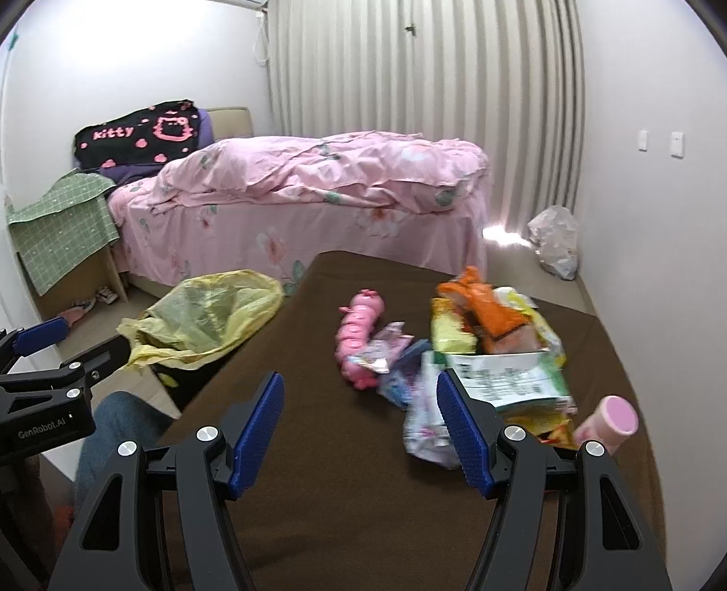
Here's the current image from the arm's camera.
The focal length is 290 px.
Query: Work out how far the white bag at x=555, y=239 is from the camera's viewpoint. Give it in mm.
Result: 1507 mm
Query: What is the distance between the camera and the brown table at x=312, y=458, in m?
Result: 0.215 m
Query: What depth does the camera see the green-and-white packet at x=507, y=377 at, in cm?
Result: 23.2 cm
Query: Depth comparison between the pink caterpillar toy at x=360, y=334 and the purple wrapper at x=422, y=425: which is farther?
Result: the pink caterpillar toy
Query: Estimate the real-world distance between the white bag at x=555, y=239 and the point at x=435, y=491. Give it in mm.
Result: 1797 mm
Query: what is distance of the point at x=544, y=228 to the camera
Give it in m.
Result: 1.560 m
